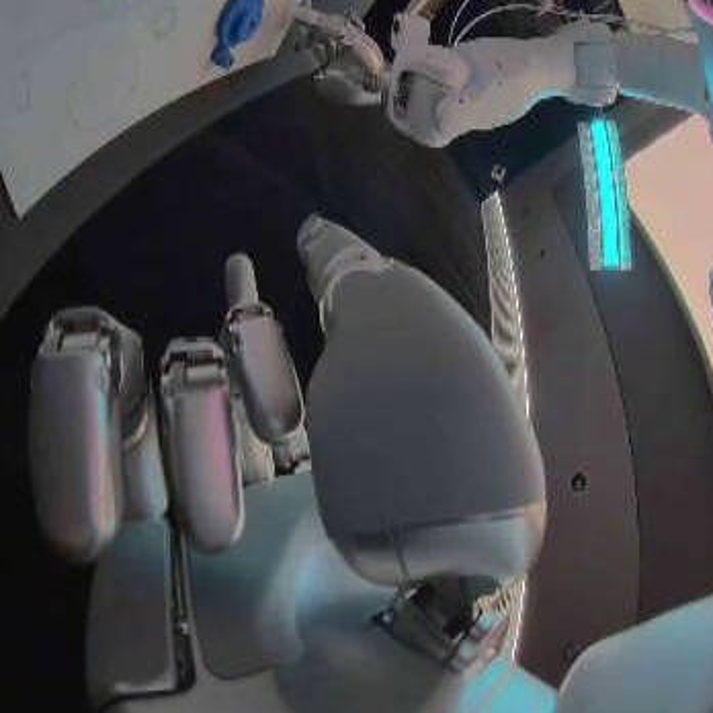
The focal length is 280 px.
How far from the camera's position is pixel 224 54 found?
196 millimetres

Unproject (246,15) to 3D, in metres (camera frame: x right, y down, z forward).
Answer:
(-0.099, -0.264, 0.169)

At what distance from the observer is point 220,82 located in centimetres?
26.8

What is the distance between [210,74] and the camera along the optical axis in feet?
0.719

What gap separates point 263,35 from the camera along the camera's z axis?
9.83 inches

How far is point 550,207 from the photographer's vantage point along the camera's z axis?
6.881 feet

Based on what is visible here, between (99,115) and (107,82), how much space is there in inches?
1.04

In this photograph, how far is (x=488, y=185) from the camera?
292.8 centimetres

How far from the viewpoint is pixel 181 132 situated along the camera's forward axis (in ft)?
0.887

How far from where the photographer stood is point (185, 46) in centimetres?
15.2

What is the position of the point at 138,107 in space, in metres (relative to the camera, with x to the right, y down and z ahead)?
(-0.196, -0.179, 0.157)

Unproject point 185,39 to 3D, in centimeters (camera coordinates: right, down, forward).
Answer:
(-14.7, -22.4, 14.6)

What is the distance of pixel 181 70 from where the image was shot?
0.173 metres
